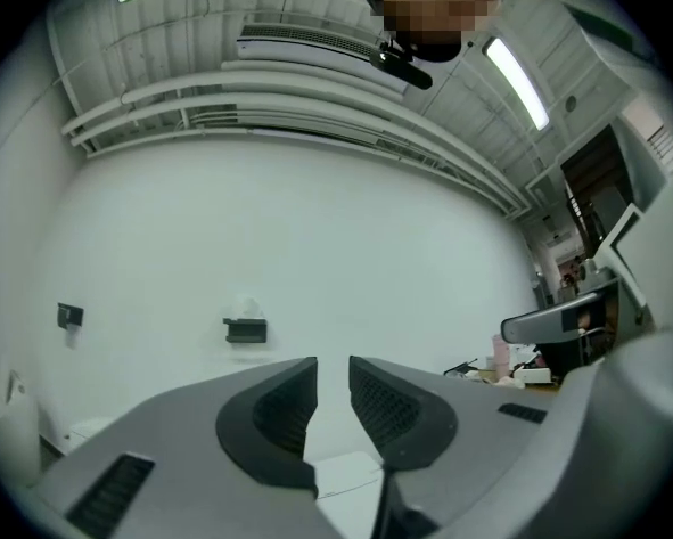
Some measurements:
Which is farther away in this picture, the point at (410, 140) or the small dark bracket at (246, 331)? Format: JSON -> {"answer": "point at (410, 140)"}
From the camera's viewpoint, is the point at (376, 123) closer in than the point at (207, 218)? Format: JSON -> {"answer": false}
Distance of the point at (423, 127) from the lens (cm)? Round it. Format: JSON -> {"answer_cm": 117}
